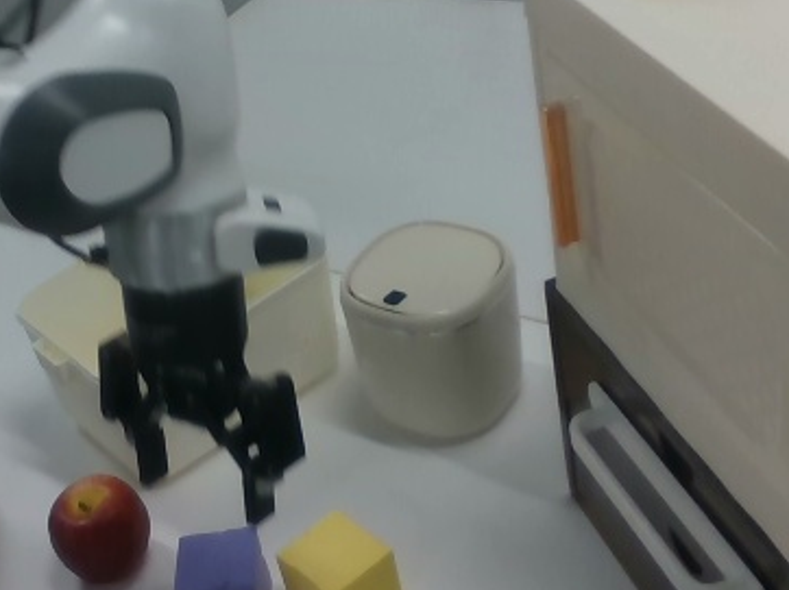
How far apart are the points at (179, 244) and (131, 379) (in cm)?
16.0
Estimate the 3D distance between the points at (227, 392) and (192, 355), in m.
0.034
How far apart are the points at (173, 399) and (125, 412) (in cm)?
5.7
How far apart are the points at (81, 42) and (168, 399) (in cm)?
25.5
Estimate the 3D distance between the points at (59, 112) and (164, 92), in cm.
6.7
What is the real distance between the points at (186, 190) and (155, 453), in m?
0.224
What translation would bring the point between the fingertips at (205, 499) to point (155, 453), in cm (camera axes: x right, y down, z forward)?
-3.4, -2.6, 2.0
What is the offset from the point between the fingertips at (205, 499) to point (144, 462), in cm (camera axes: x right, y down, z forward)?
-4.1, -2.2, 1.3
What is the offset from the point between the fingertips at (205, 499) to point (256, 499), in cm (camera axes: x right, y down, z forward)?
3.2, -0.9, -4.2
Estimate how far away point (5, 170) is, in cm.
65.4
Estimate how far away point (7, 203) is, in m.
0.663
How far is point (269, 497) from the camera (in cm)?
81.5
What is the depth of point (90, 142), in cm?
66.3
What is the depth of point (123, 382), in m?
0.866
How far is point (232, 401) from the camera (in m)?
0.797
